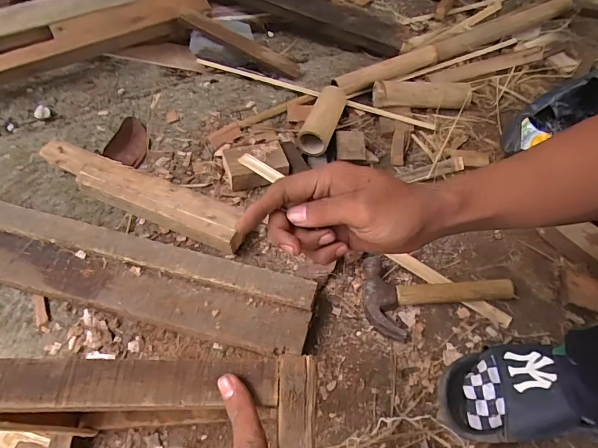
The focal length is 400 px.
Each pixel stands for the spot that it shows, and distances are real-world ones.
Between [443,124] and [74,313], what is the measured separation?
69.6 centimetres

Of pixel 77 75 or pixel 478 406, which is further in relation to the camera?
pixel 77 75

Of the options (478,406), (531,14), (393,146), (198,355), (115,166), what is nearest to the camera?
(478,406)

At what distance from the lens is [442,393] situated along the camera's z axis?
1.613 feet

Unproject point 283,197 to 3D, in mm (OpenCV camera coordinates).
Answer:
(-12, -20, 306)

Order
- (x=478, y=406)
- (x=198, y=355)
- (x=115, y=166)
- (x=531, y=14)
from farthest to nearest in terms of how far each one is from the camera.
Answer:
(x=531, y=14) → (x=115, y=166) → (x=198, y=355) → (x=478, y=406)

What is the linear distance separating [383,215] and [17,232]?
525 mm

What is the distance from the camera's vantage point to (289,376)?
0.249 meters

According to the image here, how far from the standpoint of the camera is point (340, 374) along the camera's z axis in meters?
0.529

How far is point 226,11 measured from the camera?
0.842m

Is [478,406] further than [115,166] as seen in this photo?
No

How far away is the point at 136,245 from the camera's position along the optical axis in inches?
21.89

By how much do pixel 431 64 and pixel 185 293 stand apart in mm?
688

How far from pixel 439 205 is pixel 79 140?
0.658 metres

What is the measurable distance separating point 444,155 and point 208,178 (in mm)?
420

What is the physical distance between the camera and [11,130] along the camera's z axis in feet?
2.483

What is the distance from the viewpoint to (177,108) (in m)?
0.760

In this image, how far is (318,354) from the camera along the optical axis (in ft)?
1.786

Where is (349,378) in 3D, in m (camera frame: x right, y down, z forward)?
(0.068, 0.206, 0.528)

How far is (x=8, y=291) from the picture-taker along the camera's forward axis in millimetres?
583

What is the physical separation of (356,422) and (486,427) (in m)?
0.156

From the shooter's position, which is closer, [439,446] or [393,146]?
[439,446]

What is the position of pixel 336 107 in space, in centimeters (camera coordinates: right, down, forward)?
(7.0, -21.3, 72.0)
